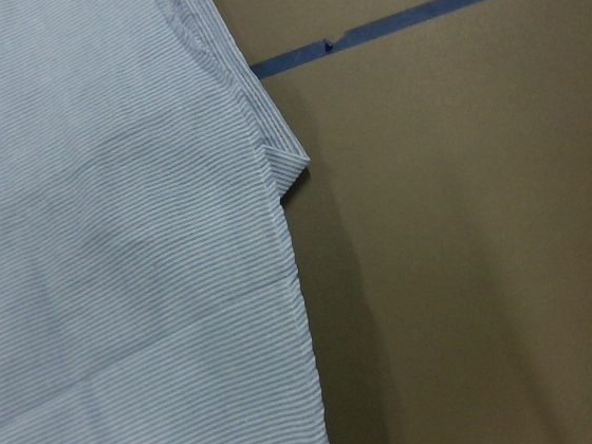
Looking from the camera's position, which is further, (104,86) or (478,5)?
(104,86)

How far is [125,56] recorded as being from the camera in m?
0.28

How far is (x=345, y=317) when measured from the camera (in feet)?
0.78

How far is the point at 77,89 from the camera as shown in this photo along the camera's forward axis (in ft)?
0.91

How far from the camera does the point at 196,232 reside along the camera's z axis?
239 mm

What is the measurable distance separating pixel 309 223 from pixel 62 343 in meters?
0.14

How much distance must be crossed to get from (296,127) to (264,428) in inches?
5.86

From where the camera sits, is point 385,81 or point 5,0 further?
point 5,0

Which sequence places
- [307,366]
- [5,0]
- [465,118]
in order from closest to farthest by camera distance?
[307,366] → [465,118] → [5,0]

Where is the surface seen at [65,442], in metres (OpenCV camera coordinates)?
(-0.114, 0.109, 0.242)

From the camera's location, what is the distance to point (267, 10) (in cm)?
27.4

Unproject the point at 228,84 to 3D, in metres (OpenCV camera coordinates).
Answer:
(-0.035, -0.073, 0.257)

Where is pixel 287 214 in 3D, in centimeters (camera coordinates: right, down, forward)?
(-0.5, -0.4, 25.2)

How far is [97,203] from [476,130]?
0.645 feet

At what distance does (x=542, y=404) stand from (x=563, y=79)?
0.500 ft

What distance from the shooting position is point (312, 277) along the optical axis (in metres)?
0.24

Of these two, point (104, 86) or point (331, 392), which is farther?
point (104, 86)

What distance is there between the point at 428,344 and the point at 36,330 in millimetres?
200

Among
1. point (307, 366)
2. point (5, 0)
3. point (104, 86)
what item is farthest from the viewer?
point (5, 0)

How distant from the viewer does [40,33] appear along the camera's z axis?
29.1 centimetres

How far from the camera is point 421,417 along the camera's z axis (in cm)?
22.2

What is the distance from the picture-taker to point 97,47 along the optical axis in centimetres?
28.1
